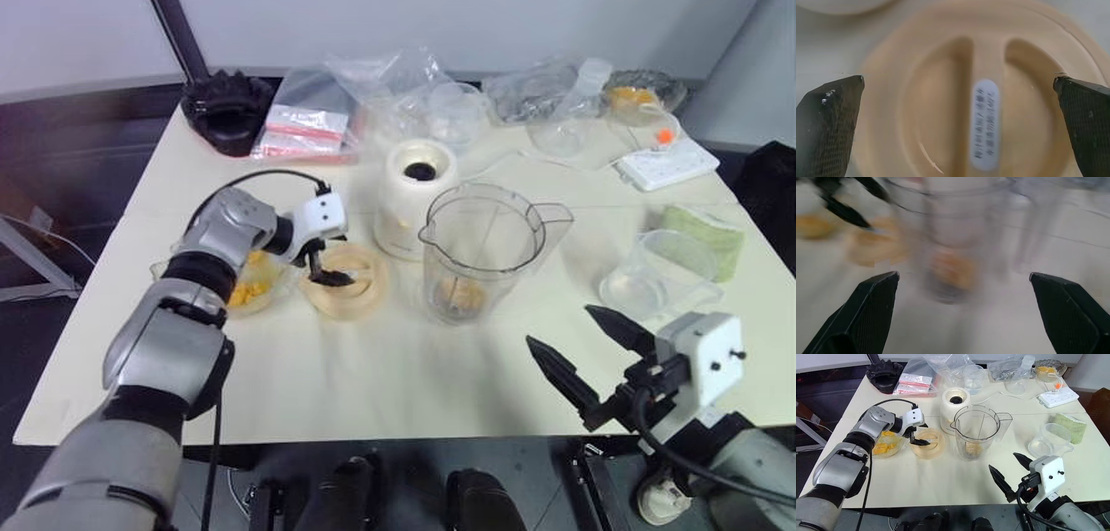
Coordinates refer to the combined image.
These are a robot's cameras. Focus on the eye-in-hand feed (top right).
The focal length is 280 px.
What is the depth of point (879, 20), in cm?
16.7
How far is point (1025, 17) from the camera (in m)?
0.148
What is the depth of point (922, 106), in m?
0.139
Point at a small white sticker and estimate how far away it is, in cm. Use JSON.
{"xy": [986, 124], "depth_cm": 12.3}
